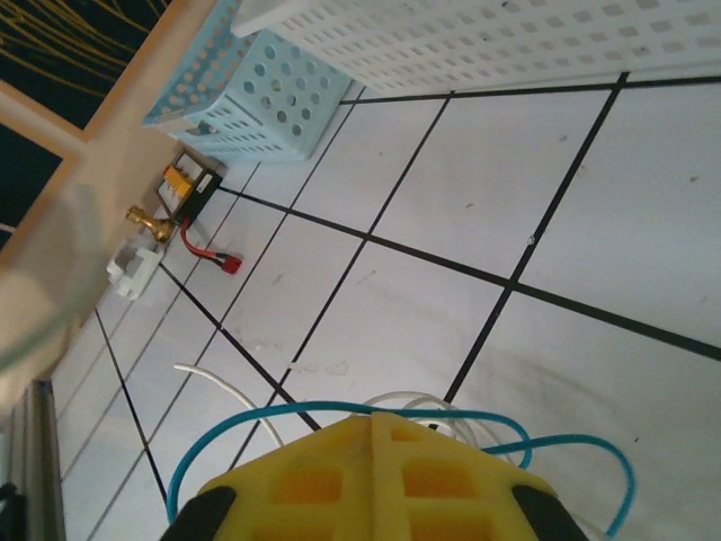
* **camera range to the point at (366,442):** 7.7 cm
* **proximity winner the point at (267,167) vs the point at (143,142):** The point at (267,167)
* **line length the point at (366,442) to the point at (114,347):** 45.4 cm
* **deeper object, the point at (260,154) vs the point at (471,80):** The point at (260,154)
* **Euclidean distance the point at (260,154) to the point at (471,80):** 20.7 cm
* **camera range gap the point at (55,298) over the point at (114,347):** 14.1 cm
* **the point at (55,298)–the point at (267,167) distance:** 40.0 cm
